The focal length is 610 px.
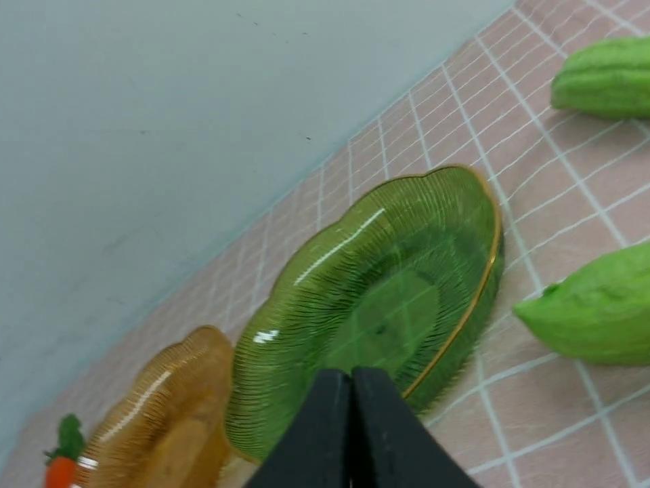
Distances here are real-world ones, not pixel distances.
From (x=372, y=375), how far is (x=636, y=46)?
35.5 centimetres

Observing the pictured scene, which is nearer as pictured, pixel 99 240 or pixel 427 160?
pixel 427 160

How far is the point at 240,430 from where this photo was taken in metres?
0.431

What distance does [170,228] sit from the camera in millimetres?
880

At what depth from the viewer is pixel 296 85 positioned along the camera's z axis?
0.767 m

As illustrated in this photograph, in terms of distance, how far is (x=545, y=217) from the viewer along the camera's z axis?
394 mm

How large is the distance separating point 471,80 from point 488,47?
5.3cm

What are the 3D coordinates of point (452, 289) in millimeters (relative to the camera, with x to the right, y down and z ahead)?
(86, 31, 412)

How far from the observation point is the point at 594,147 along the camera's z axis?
0.411 metres

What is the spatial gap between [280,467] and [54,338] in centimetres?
99.2

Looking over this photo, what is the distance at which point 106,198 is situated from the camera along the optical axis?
84.6 centimetres

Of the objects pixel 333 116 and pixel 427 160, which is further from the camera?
pixel 333 116

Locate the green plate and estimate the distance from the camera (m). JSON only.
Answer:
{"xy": [426, 224], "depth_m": 0.476}

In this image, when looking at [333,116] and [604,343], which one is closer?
[604,343]

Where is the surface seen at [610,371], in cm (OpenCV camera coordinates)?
(13.3, 6.0, 28.5)

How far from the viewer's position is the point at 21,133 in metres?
0.784

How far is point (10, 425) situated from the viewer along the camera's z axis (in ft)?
3.431

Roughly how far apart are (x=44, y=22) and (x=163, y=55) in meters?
0.134
